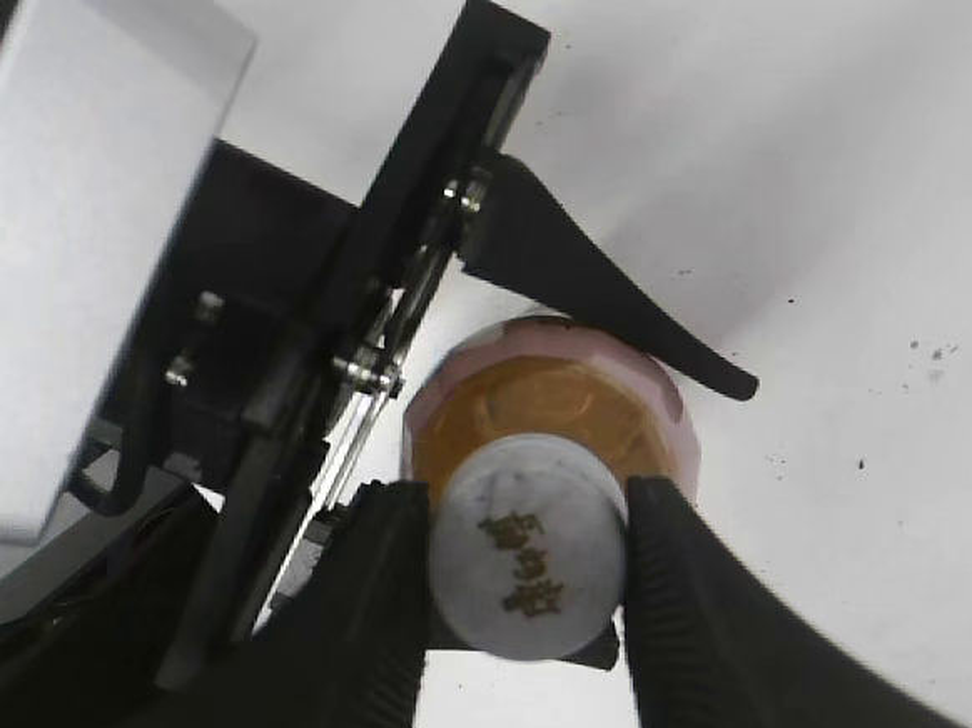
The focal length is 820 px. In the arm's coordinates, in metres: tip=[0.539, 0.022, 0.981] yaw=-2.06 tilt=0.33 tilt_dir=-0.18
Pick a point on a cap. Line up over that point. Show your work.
Cap: at (530, 548)
Going straight down, the gripper lands at: (530, 541)
Error right in the image ≈ 0.001 m
Error up in the image ≈ 0.003 m
Image right, in the arm's axes = (cos(yaw), sin(yaw)) = (cos(-2.06), sin(-2.06)) = (-0.470, -0.883)
Image up, in the arm's axes = (-sin(yaw), cos(yaw)) = (0.883, -0.470)
Move = error right · image right + error up · image up = 0.001 · (-0.470, -0.883) + 0.003 · (0.883, -0.470) = (0.002, -0.002) m
New position = tip + move = (0.539, 0.022) + (0.002, -0.002) = (0.541, 0.020) m
Length of the move = √(0.002² + (-0.002)²) = 0.003 m
Lined up before the move (within 0.02 m)? 0.003 < 0.02, so yes
